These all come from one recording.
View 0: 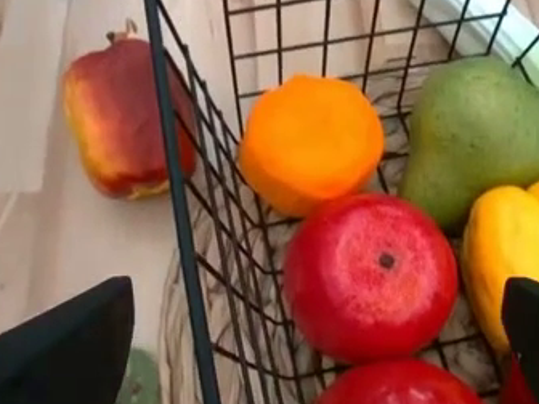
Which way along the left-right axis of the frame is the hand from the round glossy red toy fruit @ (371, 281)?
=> left
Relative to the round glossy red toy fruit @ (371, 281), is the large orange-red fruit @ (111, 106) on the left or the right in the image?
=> left
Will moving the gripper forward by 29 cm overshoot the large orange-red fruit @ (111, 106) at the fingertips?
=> yes
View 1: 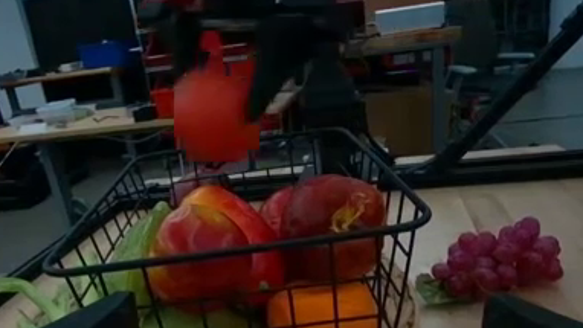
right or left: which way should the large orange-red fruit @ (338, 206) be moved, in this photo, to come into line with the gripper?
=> left
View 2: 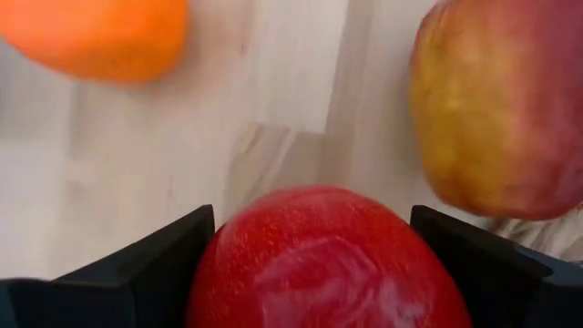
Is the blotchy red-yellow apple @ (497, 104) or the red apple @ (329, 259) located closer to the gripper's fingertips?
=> red apple
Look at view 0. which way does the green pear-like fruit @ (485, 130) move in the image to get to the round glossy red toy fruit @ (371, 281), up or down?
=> down
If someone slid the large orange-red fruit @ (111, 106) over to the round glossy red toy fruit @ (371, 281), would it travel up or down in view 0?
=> down
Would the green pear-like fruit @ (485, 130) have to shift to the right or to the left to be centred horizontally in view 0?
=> left
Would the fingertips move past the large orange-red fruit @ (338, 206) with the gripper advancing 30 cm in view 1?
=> yes
